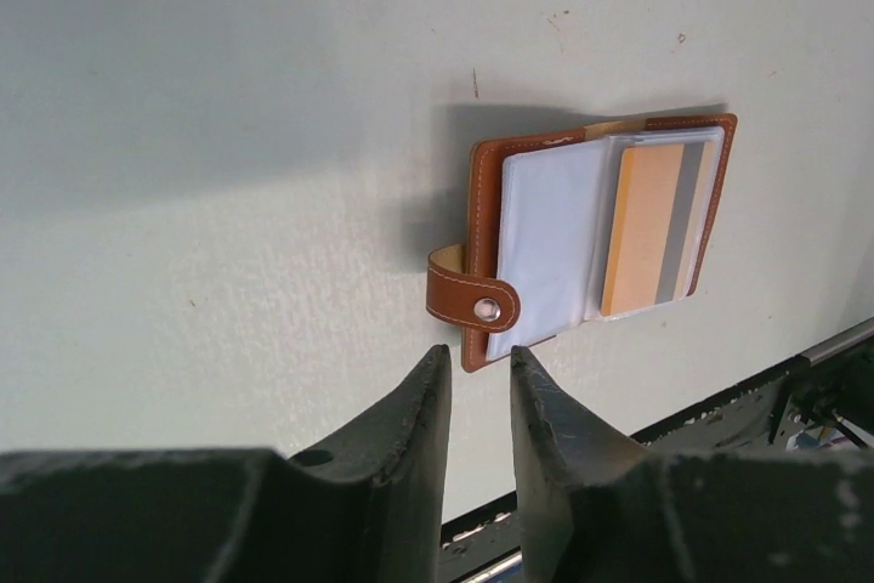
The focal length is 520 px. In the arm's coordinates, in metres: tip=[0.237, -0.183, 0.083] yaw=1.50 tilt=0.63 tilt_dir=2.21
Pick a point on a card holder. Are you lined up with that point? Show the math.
Card holder: pixel (472, 300)
Where the gripper would land if lowered vertically: (386, 259)
Gap right in the picture ≈ 0.020 m
Gap up in the picture ≈ -0.007 m
Picture right, in the arm's axes = (cos(yaw), sin(yaw)) = (cos(1.50), sin(1.50)) = (0.071, 0.997)
Picture up, in the arm's axes = (-sin(yaw), cos(yaw)) = (-0.997, 0.071)
Move = gap right × picture right + gap up × picture up = 0.020 × (0.071, 0.997) + (-0.007) × (-0.997, 0.071) = (0.008, 0.019) m
Target = tip + move = (0.237, -0.183) + (0.008, 0.019) = (0.245, -0.164) m
Length of the move = √(0.008² + 0.019²) = 0.021 m
Lined up (within 0.02 m)? 0.021 ≥ 0.02, so no
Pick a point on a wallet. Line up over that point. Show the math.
Wallet: pixel (594, 197)
Where the gripper would land if lowered vertically: (386, 259)
Gap right in the picture ≈ 0.091 m
Gap up in the picture ≈ 0.016 m
Picture right, in the arm's axes = (cos(yaw), sin(yaw)) = (cos(1.50), sin(1.50)) = (0.071, 0.997)
Picture up, in the arm's axes = (-sin(yaw), cos(yaw)) = (-0.997, 0.071)
Move = gap right × picture right + gap up × picture up = 0.091 × (0.071, 0.997) + 0.016 × (-0.997, 0.071) = (-0.009, 0.092) m
Target = tip + move = (0.237, -0.183) + (-0.009, 0.092) = (0.228, -0.091) m
Length of the move = √((-0.009)² + 0.092²) = 0.092 m
Lined up before the move (within 0.02 m)? 0.092 ≥ 0.02, so no
